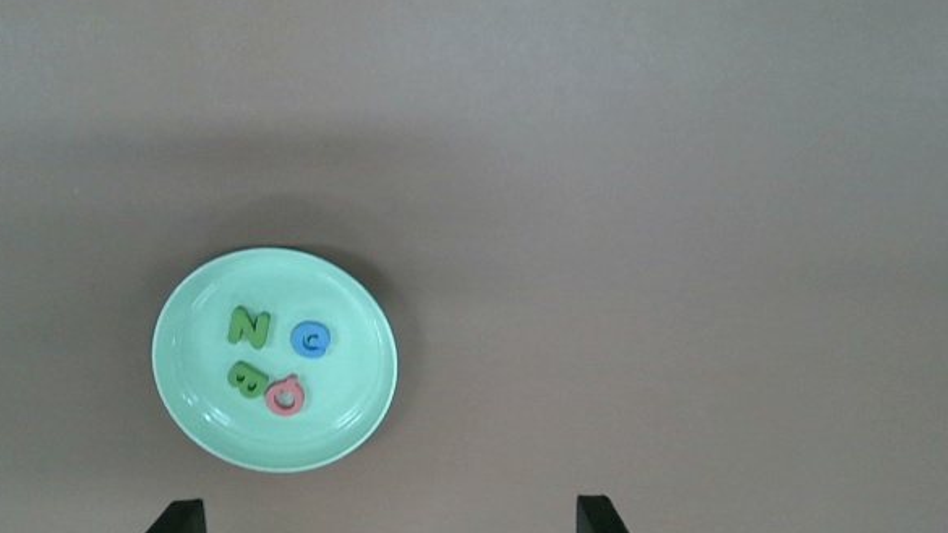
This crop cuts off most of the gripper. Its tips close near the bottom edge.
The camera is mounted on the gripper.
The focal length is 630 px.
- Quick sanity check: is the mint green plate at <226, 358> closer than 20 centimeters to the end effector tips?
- nope
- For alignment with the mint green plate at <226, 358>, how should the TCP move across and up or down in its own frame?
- 16.1 centimeters left and 4.9 centimeters down
